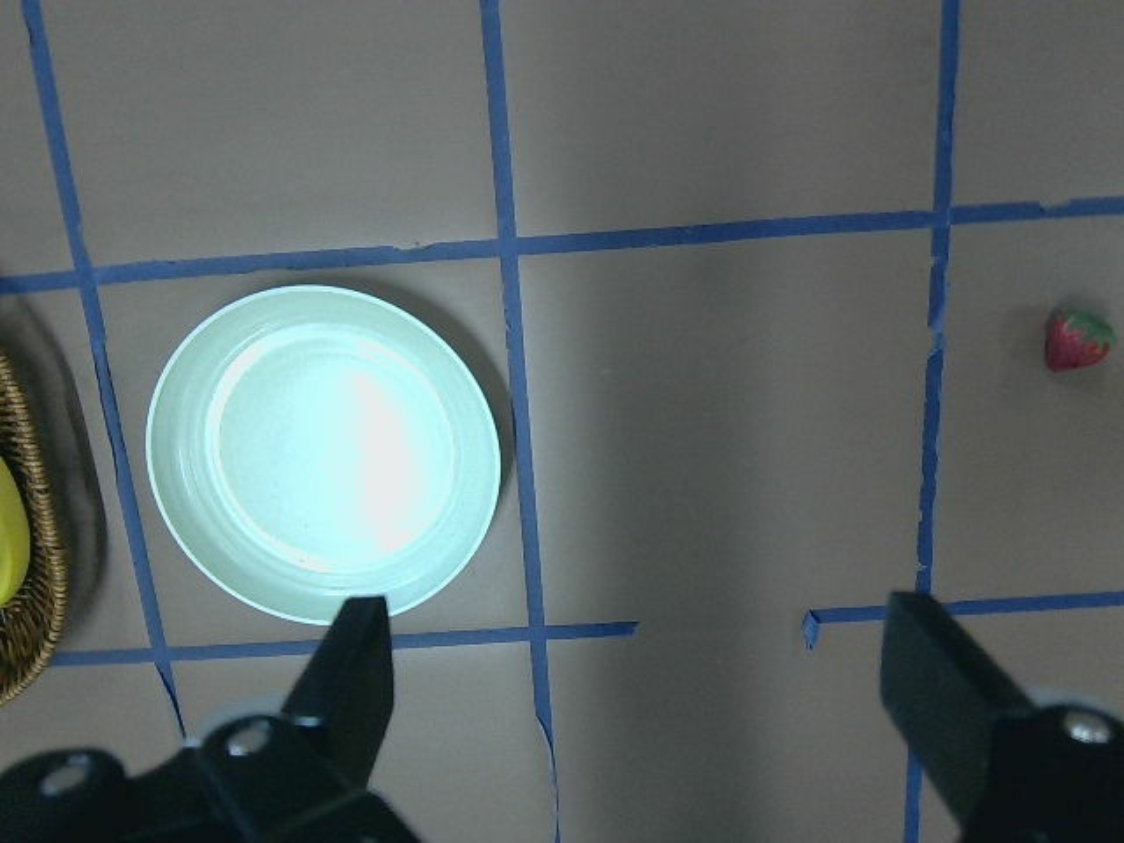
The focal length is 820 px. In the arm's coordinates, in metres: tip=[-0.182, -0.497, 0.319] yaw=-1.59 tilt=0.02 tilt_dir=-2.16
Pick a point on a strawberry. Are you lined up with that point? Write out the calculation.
Strawberry: at (1079, 341)
Going straight down, the gripper lands at: (601, 367)
Error right in the picture ≈ 0.256 m
Error up in the picture ≈ 0.013 m
Picture right, in the arm's axes = (cos(yaw), sin(yaw)) = (cos(-1.59), sin(-1.59)) = (-0.019, -1.000)
Picture up, in the arm's axes = (-sin(yaw), cos(yaw)) = (1.000, -0.019)
Move = error right × picture right + error up × picture up = 0.256 × (-0.019, -1.000) + 0.013 × (1.000, -0.019) = (0.008, -0.256) m
New position = tip + move = (-0.182, -0.497) + (0.008, -0.256) = (-0.174, -0.753) m
Distance to move = √(0.008² + (-0.256)²) = 0.256 m
Lined up (within 0.02 m)? 0.256 ≥ 0.02, so no
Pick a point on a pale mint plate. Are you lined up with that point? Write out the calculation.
Pale mint plate: at (322, 443)
Going straight down, the gripper lands at: (601, 367)
Error right in the picture ≈ -0.161 m
Error up in the picture ≈ -0.040 m
Picture right, in the arm's axes = (cos(yaw), sin(yaw)) = (cos(-1.59), sin(-1.59)) = (-0.019, -1.000)
Picture up, in the arm's axes = (-sin(yaw), cos(yaw)) = (1.000, -0.019)
Move = error right × picture right + error up × picture up = -0.161 × (-0.019, -1.000) + (-0.040) × (1.000, -0.019) = (-0.037, 0.162) m
New position = tip + move = (-0.182, -0.497) + (-0.037, 0.162) = (-0.219, -0.335) m
Distance to move = √((-0.037)² + 0.162²) = 0.166 m
Lined up (within 0.02 m)? 0.166 ≥ 0.02, so no
